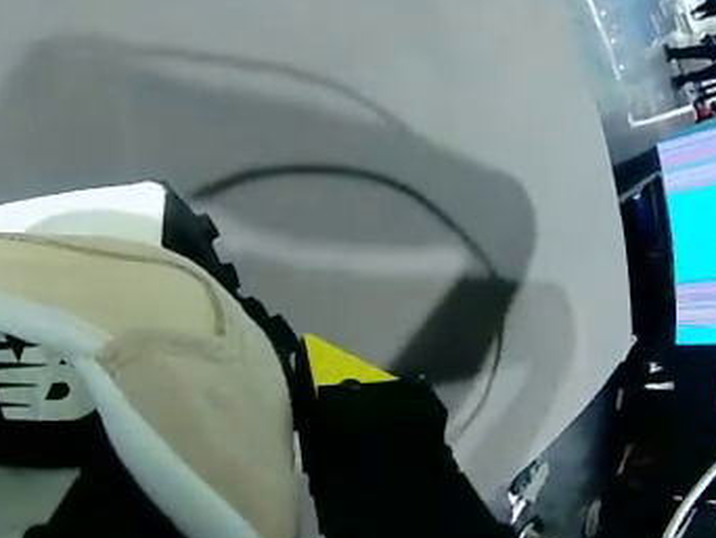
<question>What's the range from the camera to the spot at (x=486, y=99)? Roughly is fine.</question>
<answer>about 18 inches</answer>
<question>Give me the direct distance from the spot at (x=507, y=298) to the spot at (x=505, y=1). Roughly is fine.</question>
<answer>about 15 inches</answer>
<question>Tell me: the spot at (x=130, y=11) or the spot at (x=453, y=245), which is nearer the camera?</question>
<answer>the spot at (x=130, y=11)</answer>
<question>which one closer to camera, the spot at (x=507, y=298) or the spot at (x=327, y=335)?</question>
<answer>the spot at (x=327, y=335)</answer>
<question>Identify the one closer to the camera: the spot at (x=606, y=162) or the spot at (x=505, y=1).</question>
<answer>the spot at (x=505, y=1)</answer>
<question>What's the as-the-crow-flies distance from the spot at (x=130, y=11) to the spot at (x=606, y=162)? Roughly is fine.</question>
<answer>about 27 inches</answer>
